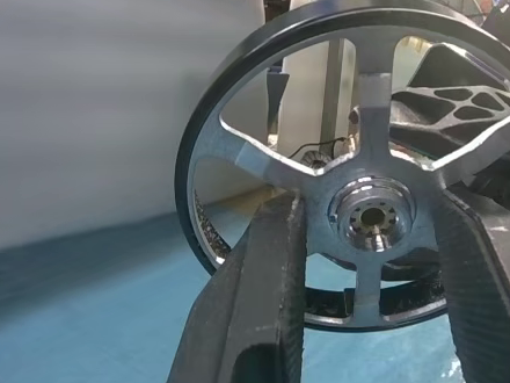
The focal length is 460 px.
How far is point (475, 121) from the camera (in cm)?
12.4
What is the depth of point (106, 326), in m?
0.422
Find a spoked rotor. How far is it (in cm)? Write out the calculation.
Location: (371, 200)
Endpoints: (319, 254), (452, 11)
Span in the image = sqrt((452 - 319)**2 + (254 - 11)**2) = 277 px
Physical span ~ 5.9 cm
Distance from the camera = focal length * physical span / span in the image = 460 * 5.9 / 277 = 9.8 cm
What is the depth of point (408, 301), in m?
0.115
